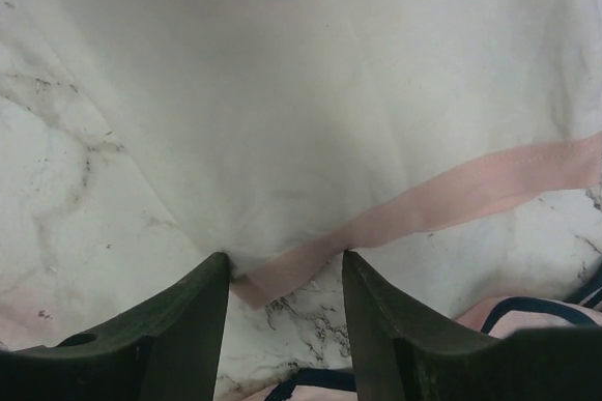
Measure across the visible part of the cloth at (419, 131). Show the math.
Actual size ≈ 17.2 cm
Opposite edges: (116, 131), (600, 131)
Size in pixels = 600 − 116 = 484 px
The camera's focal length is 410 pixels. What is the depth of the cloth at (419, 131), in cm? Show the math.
Distance = focal length × actual size / size in pixels = 410 × 17.2 / 484 = 14.6 cm
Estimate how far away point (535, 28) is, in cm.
13.4
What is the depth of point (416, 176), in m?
0.149
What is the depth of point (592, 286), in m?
0.161
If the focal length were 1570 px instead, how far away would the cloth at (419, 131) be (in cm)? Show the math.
Distance = focal length × actual size / size in pixels = 1570 × 17.2 / 484 = 55.8 cm
